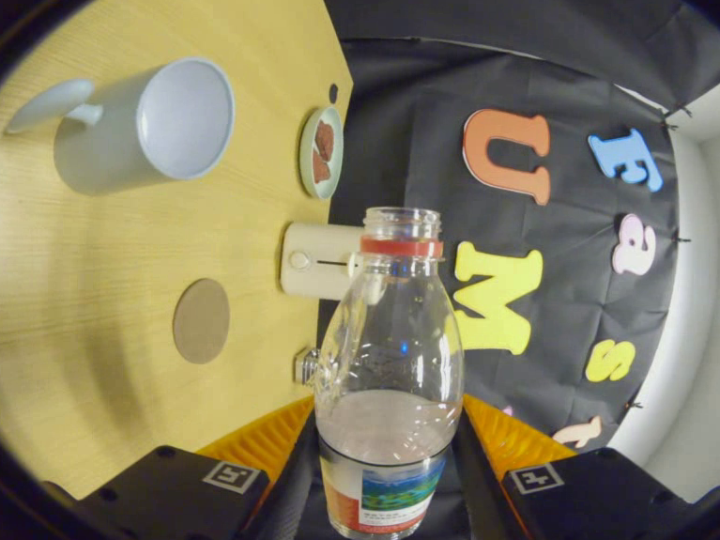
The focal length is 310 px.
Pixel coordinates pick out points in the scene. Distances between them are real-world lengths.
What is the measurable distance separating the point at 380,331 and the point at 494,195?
0.84 meters

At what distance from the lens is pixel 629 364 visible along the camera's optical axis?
32.70 inches

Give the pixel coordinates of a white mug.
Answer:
(149, 126)

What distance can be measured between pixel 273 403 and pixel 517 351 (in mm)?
734

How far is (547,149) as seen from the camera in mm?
778

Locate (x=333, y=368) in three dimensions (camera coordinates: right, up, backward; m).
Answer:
(-0.010, -0.041, -0.106)

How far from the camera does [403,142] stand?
0.80 m

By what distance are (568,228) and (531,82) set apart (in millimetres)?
605

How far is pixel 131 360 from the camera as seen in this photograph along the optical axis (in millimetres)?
195

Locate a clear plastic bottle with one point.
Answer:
(389, 351)

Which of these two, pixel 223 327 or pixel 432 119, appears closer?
pixel 223 327

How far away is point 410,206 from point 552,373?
31.13 inches

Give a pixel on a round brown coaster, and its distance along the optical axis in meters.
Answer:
(200,320), 0.293 meters

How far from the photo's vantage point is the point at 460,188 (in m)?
0.80

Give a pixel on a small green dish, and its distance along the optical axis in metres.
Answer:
(321, 151), 0.556 metres

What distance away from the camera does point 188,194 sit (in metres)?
0.25

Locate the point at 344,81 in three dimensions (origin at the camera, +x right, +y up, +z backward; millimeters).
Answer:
(-51, 554, -648)

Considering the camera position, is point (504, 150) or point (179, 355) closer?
point (179, 355)

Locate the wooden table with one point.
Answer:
(59, 304)

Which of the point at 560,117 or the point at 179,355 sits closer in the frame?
the point at 179,355

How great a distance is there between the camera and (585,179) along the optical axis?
0.78 meters

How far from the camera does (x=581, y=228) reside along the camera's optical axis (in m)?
0.80
